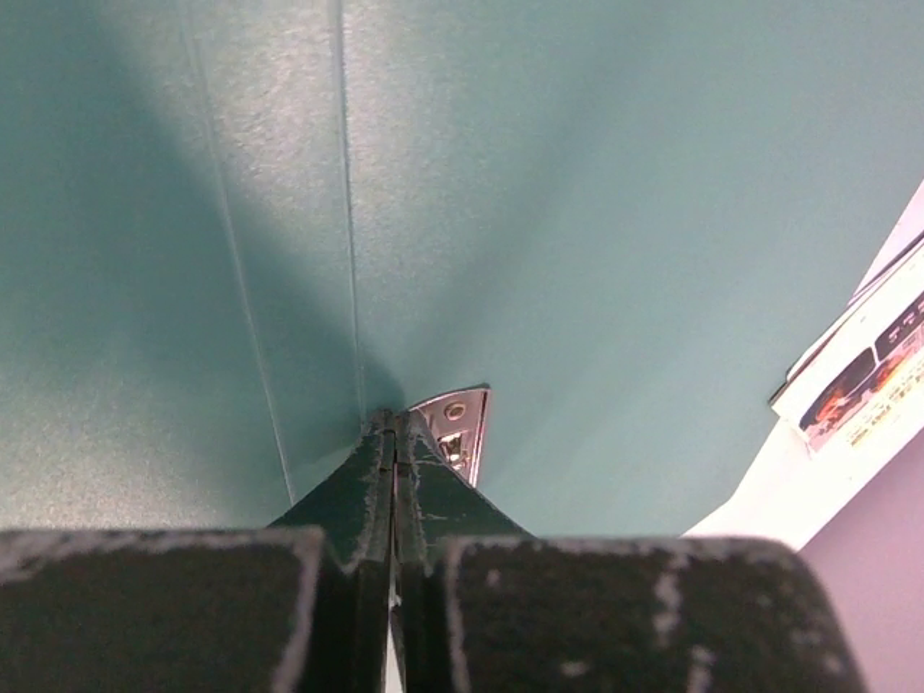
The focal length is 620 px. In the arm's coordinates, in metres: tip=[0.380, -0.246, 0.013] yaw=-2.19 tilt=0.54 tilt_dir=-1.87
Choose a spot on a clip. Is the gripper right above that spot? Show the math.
Clip: pixel (459, 428)
Going straight down, the gripper lands at: (389, 418)
Gap right in the picture ≈ 0.020 m
Gap up in the picture ≈ -0.014 m
Picture right, in the arm's axes = (cos(yaw), sin(yaw)) = (cos(-2.19), sin(-2.19)) = (-0.580, -0.814)
Picture up, in the arm's axes = (-sin(yaw), cos(yaw)) = (0.814, -0.580)
Move = gap right × picture right + gap up × picture up = 0.020 × (-0.580, -0.814) + (-0.014) × (0.814, -0.580) = (-0.023, -0.008) m
Goal = tip + move = (0.380, -0.246) + (-0.023, -0.008) = (0.357, -0.254) m
Length of the move = √((-0.023)² + (-0.008)²) = 0.024 m
Lined up (within 0.02 m)? 0.024 ≥ 0.02, so no
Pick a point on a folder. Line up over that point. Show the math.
Folder: pixel (653, 217)
Going straight down, the gripper lands at: (389, 418)
Gap right in the picture ≈ 0.077 m
Gap up in the picture ≈ 0.034 m
Picture right, in the arm's axes = (cos(yaw), sin(yaw)) = (cos(-2.19), sin(-2.19)) = (-0.580, -0.814)
Picture up, in the arm's axes = (-sin(yaw), cos(yaw)) = (0.814, -0.580)
Move = gap right × picture right + gap up × picture up = 0.077 × (-0.580, -0.814) + 0.034 × (0.814, -0.580) = (-0.017, -0.082) m
Goal = tip + move = (0.380, -0.246) + (-0.017, -0.082) = (0.363, -0.328) m
Length of the move = √((-0.017)² + (-0.082)²) = 0.084 m
Lined up before the move (within 0.02 m)? 0.084 ≥ 0.02, so no
